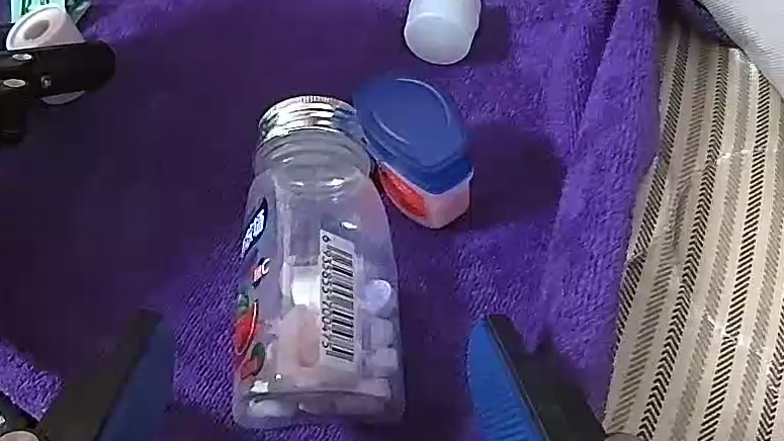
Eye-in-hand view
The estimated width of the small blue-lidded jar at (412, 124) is 2.3cm.
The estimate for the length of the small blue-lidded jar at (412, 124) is 4.0cm.
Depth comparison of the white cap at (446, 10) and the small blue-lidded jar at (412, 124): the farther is the white cap.
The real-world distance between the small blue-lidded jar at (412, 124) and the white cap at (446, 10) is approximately 5.9cm.
